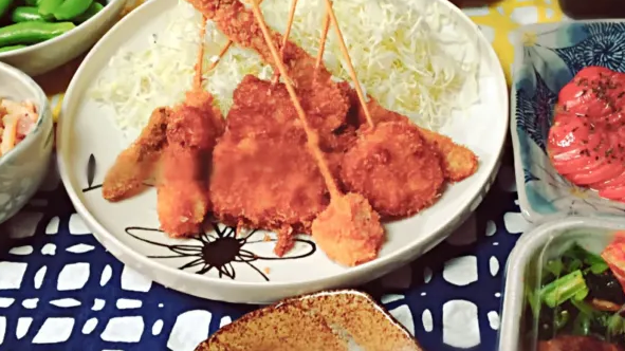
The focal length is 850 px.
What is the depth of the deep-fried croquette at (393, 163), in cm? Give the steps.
Endpoints: (356, 136), (435, 201)
Real size ≈ 6.0 cm
Size in the image = √((435 − 356)² + (201 − 136)²) = 102 px
Distance from the camera = focal length × real size ÷ size in the image = 850 × 6.0 ÷ 102 = 50.0 cm
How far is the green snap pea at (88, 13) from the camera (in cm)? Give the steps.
Endpoints: (75, 25), (102, 4)
Real size ≈ 2.4 cm
Size in the image = √((102 − 75)² + (25 − 4)²) = 34 px
Distance from the camera = focal length × real size ÷ size in the image = 850 × 2.4 ÷ 34 = 60.0 cm
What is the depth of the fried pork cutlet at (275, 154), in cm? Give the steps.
Endpoints: (281, 83), (281, 254)
Real size ≈ 10.2 cm
Size in the image = 254 − 83 = 171 px
Distance from the camera = focal length × real size ÷ size in the image = 850 × 10.2 ÷ 171 = 50.7 cm
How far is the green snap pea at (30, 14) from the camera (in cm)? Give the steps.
Endpoints: (11, 20), (44, 17)
Real size ≈ 2.2 cm
Size in the image = √((44 − 11)² + (20 − 17)²) = 33 px
Distance from the camera = focal length × real size ÷ size in the image = 850 × 2.2 ÷ 33 = 56.7 cm
